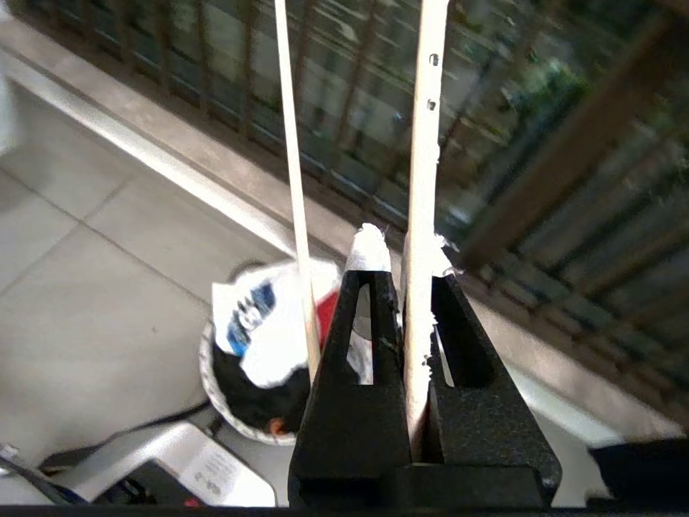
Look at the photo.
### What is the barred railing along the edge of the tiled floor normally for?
It keeps people from falling over the edge.

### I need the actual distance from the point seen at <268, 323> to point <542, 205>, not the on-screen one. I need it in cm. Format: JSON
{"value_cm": 60.5}

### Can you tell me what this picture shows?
A black gripper with white-wrapped tips and thin pale wooden sticks by its fingers is seen above a tiled floor beside a railing, with a filled round container and a grey and black device below.

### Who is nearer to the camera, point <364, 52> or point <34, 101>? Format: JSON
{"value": "point <364, 52>"}

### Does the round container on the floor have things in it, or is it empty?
It has things in it.

